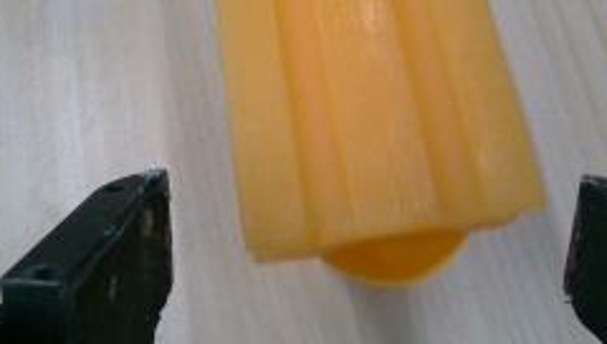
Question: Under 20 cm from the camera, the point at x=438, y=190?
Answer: Yes

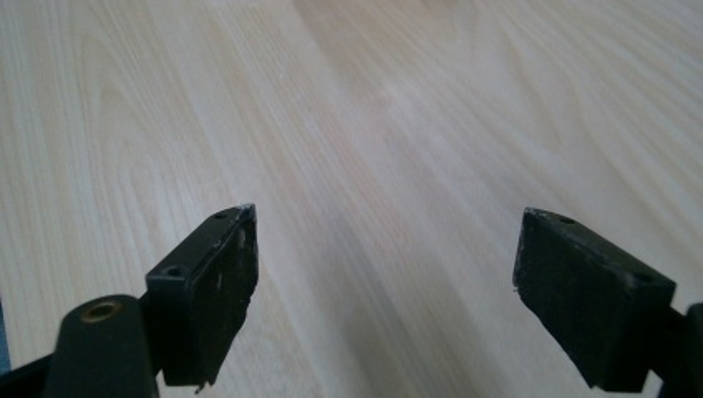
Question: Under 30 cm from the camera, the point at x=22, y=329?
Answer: Yes

